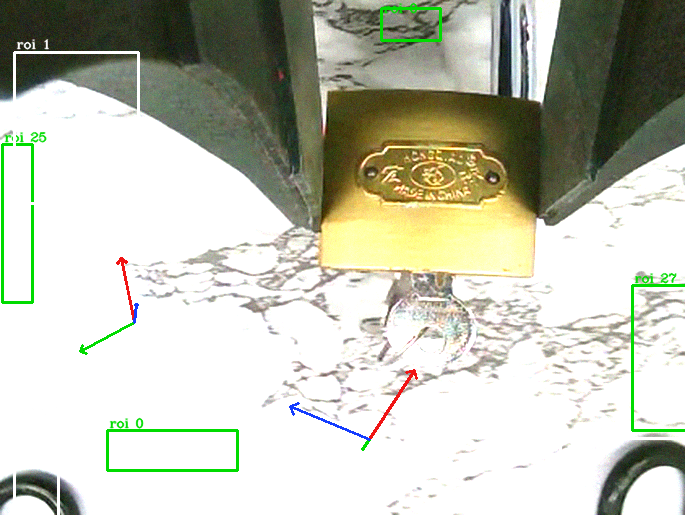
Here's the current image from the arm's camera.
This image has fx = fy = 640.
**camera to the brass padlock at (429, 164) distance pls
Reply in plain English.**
Close to 13.6 centimetres.

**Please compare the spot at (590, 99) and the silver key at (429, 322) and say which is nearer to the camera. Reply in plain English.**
Going with the spot at (590, 99).

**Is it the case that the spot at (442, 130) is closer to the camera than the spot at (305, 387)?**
Yes

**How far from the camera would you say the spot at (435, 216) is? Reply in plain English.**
I'd estimate 13.7 centimetres.

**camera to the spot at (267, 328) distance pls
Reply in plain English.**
Estimated at 19.1 centimetres.

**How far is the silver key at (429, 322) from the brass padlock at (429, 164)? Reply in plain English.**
roughly 3.9 centimetres

